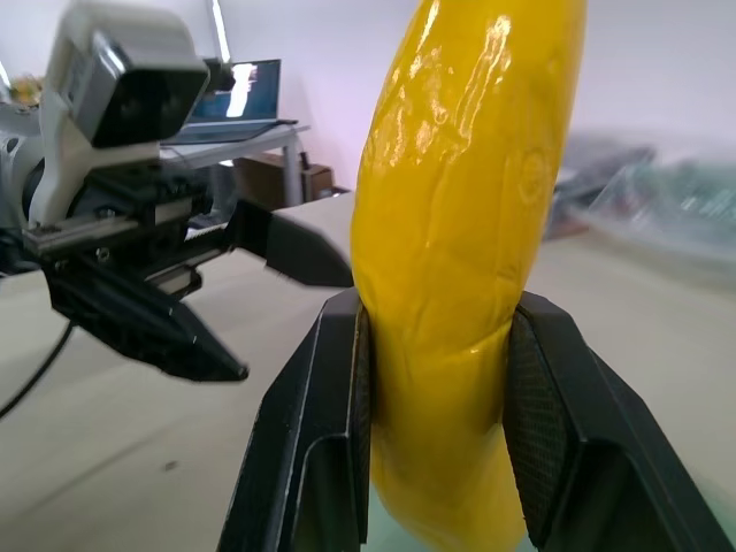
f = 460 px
[request] i need the depth for the surface at <491, 197>
[reply] 6.6cm
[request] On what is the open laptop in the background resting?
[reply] The open laptop is resting on a table.
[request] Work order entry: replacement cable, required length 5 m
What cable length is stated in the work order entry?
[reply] 5 m
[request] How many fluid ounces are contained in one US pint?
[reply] 16 fluid ounces
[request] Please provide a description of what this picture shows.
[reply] A black gripper holds a glossy yellow, elongated object above a pale surface, with another robotic gripper to the left and a laptop in the background.
[request] What distance separates the point at <461, 219> from the surface at <477, 142>?
[reply] 1.1cm
